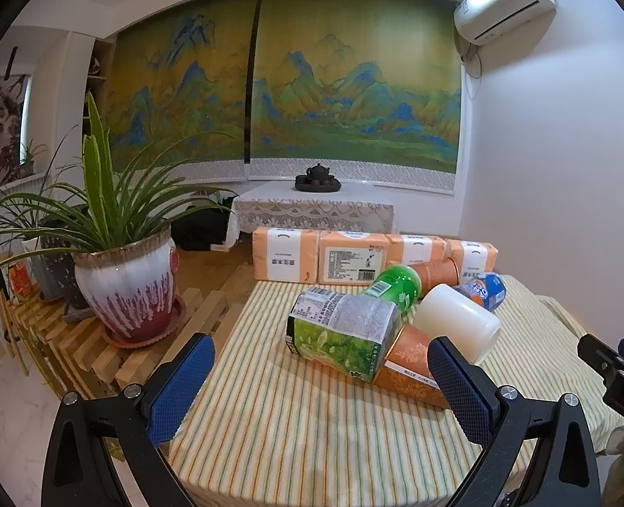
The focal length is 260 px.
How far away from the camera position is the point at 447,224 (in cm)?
175.2

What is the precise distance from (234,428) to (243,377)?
0.215ft

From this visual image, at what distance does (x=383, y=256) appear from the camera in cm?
41.9

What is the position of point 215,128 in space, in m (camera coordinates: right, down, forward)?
(-0.699, -0.899, 1.616)

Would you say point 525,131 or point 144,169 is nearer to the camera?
point 525,131

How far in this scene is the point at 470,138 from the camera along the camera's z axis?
1.49 m

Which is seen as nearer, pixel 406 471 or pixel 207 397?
pixel 406 471

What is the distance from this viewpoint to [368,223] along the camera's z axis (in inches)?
42.62

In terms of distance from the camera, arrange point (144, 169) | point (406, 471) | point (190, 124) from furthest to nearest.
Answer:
point (144, 169) > point (190, 124) > point (406, 471)

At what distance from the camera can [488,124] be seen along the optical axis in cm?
123.9

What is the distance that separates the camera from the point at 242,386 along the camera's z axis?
237mm

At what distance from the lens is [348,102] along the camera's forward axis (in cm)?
151.1

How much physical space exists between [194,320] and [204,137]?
66.91 inches

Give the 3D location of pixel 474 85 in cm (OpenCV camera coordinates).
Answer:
(114.3, -121.3, 128.8)

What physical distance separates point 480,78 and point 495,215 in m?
0.99

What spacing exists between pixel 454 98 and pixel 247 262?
175.3 cm

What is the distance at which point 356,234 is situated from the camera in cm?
42.9

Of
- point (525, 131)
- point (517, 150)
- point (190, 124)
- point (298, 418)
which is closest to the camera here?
point (298, 418)

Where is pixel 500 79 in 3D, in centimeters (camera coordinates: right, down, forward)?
(112.9, -107.4, 98.4)

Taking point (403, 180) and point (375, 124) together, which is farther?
point (403, 180)

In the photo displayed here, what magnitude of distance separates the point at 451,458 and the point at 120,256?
387mm

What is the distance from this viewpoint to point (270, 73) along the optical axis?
1.46 metres

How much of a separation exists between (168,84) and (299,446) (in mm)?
2279
